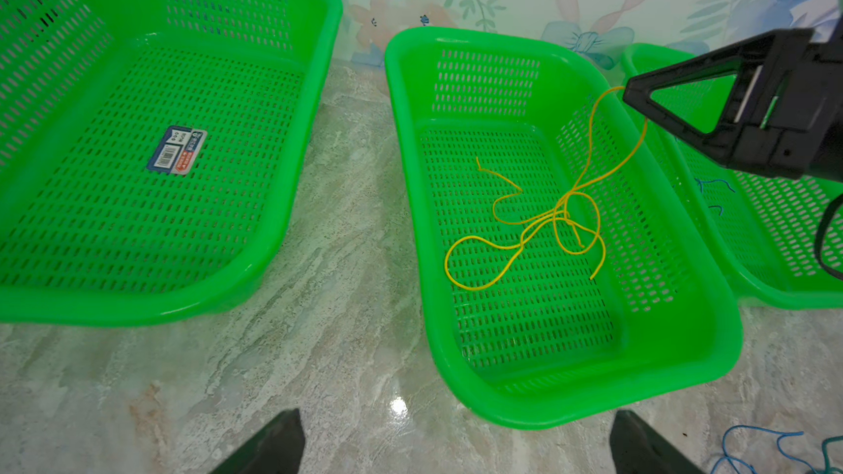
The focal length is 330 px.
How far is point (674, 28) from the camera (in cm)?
48.6
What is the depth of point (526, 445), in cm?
27.5
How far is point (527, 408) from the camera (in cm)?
19.6
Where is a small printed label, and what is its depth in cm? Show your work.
Pixel: (178, 147)
Endpoints: (166, 173), (188, 128)
Apparent size = sqrt((188 - 166)**2 + (173 - 128)**2) = 50 px
True size ~ 5.0 cm
Depth = focal length * true size / apparent size = 330 * 5.0 / 50 = 33.0 cm
